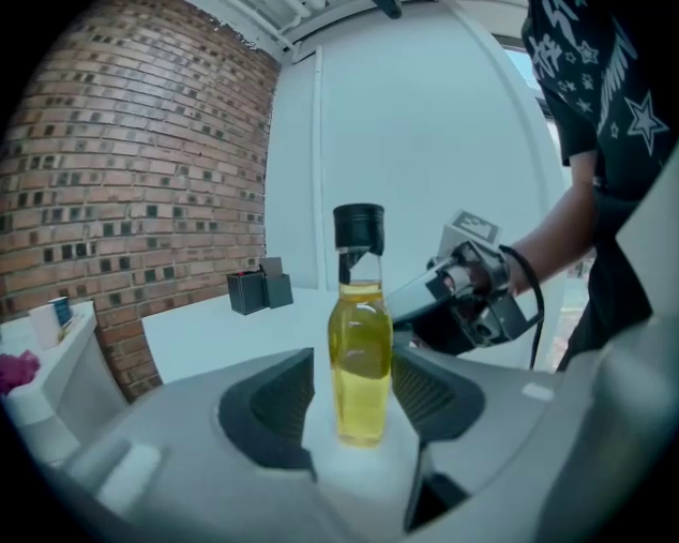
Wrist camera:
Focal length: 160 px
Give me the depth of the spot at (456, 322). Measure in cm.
About 15.2 cm.

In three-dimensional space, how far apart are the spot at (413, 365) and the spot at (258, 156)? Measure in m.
About 1.102 m.

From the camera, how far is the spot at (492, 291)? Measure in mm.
About 116 mm.

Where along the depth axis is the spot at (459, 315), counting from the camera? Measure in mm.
About 151 mm.

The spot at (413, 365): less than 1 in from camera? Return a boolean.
False

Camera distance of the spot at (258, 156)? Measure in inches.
About 29.7 in.

